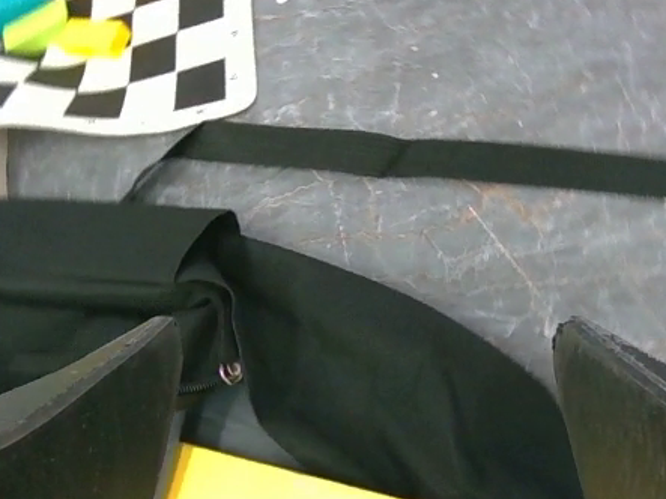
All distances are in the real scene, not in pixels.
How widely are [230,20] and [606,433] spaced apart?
16.24 inches

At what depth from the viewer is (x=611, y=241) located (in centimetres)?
31.1

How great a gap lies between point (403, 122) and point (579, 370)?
271 millimetres

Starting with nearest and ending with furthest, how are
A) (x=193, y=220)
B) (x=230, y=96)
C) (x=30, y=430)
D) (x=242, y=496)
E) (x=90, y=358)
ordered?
(x=30, y=430), (x=90, y=358), (x=242, y=496), (x=193, y=220), (x=230, y=96)

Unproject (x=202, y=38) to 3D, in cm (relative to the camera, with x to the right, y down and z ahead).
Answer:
(-9.0, -14.7, 45.9)

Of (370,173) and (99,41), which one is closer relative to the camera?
(370,173)

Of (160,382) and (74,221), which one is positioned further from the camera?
(74,221)

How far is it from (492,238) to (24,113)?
1.021 ft

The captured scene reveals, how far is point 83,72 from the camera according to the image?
18.90 inches

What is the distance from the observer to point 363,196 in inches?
14.42

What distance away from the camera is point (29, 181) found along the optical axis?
452 mm

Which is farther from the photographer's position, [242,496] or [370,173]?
[370,173]

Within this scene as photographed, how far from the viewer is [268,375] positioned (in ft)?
0.96

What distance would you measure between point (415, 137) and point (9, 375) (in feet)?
0.79

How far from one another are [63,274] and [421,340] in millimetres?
178

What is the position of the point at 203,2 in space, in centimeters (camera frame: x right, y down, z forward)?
(-9.2, -17.7, 47.4)

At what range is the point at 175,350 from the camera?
14.7 centimetres

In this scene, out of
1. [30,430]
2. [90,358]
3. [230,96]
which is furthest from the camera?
[230,96]

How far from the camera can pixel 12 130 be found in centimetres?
47.8

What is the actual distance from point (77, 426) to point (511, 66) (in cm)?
33.6

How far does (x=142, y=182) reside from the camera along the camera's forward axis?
421 mm

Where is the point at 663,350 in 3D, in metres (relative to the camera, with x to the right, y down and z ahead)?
(0.150, 0.046, 0.283)

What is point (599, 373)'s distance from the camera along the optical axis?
4.60 inches
